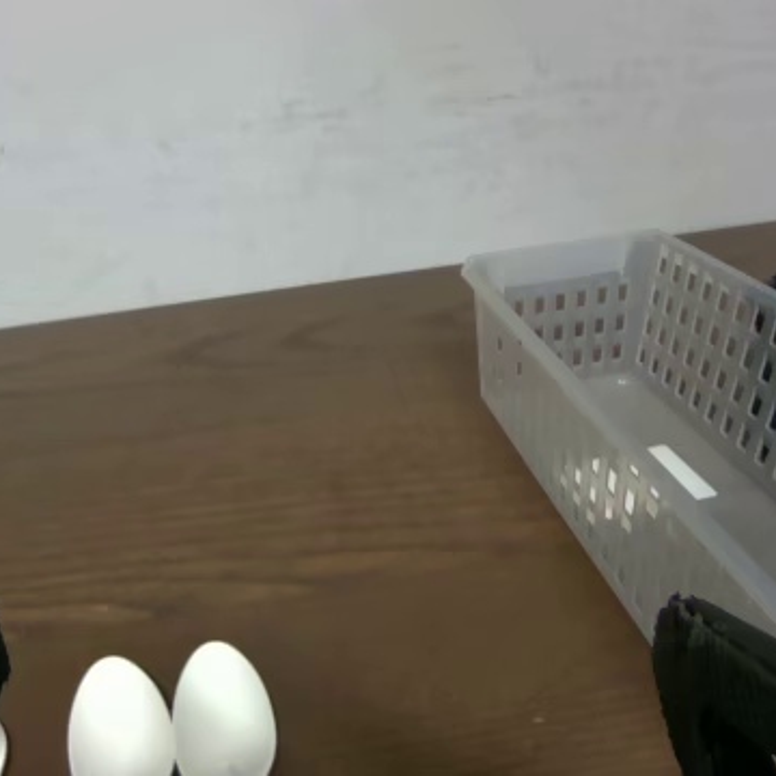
> Say the white basket at 647,352 is blown rightward. Does it drift toward the edge or the middle of the image?
the edge
> Is the part of the white basket at 647,352 lost if only the right half of the frame is kept?
no
